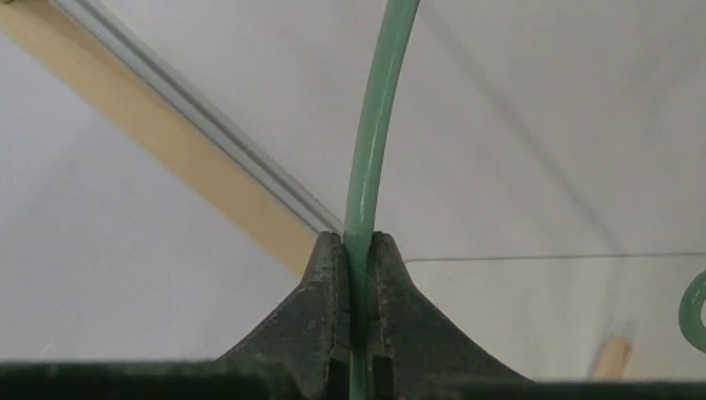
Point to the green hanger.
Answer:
(392, 87)

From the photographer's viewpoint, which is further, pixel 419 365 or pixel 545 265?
pixel 545 265

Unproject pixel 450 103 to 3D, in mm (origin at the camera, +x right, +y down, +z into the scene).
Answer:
(92, -91, 577)

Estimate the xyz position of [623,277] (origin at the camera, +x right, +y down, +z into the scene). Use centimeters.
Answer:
(28.0, 8.0, 63.2)

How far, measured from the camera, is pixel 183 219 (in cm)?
77.9

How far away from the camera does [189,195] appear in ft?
2.580

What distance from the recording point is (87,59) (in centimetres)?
30.7

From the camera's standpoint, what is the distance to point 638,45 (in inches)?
17.03

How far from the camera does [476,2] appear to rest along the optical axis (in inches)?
18.37

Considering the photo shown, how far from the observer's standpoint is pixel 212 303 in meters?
0.797

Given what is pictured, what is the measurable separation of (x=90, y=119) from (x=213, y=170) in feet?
1.444

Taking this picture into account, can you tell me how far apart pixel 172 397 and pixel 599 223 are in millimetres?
648

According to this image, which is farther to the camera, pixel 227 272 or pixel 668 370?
pixel 227 272

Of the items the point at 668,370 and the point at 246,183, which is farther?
the point at 668,370

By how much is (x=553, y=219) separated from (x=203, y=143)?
43.7 centimetres

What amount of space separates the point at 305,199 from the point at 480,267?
0.850 ft

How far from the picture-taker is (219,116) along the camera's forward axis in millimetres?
792

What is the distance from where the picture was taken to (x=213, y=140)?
796 mm
